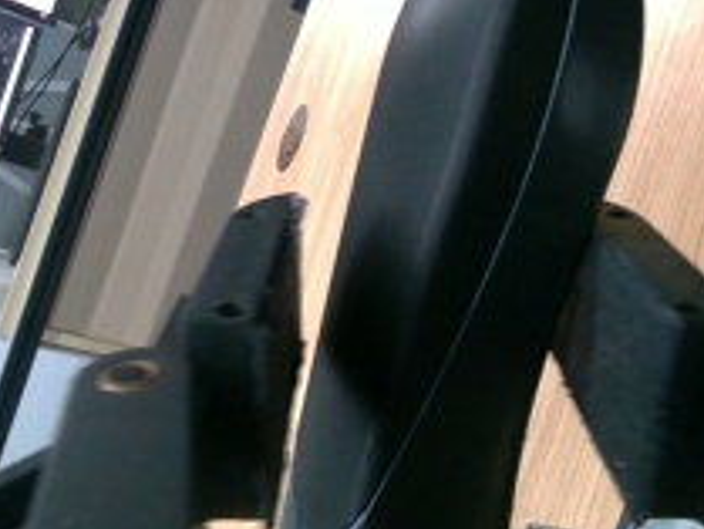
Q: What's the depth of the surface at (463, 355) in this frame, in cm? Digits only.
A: 8.1
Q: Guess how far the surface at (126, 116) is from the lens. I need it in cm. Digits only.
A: 147.9
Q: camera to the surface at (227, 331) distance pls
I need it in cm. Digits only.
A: 7.3
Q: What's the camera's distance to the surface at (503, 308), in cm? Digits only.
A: 8.1
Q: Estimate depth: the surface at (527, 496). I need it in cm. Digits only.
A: 20.9
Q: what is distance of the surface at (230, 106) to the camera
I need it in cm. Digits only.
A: 156.2
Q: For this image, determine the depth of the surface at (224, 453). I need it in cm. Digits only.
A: 7.7
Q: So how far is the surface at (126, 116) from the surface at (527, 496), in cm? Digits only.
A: 141.8
